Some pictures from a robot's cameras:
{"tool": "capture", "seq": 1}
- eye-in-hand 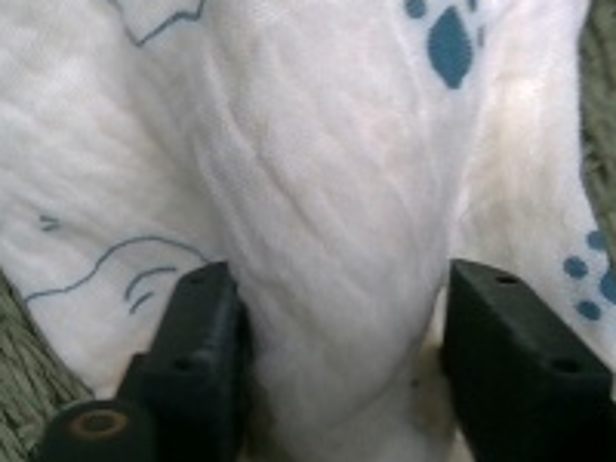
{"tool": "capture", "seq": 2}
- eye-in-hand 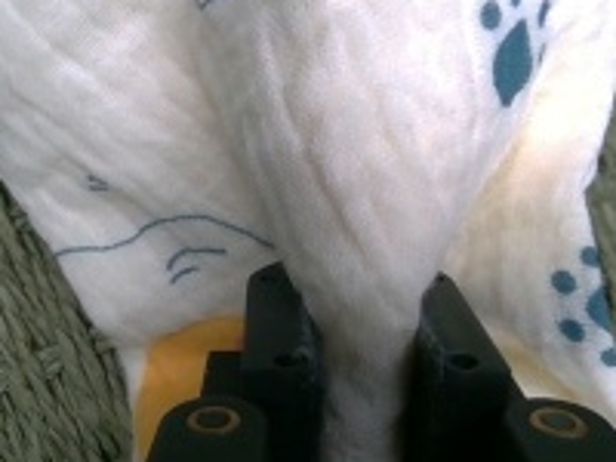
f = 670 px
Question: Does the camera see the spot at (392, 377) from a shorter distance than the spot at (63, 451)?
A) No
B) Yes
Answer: B) Yes

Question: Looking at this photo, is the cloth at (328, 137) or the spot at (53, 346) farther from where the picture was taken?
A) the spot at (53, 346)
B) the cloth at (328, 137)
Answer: A) the spot at (53, 346)

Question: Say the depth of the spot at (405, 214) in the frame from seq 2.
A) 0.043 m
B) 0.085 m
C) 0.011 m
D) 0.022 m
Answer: B) 0.085 m

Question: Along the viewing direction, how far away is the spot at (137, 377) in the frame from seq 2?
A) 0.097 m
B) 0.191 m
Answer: A) 0.097 m

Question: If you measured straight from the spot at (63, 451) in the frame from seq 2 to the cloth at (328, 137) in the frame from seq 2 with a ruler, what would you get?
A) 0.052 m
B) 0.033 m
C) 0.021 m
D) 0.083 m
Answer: D) 0.083 m

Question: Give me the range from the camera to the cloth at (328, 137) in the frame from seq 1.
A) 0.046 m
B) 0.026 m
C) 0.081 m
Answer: C) 0.081 m

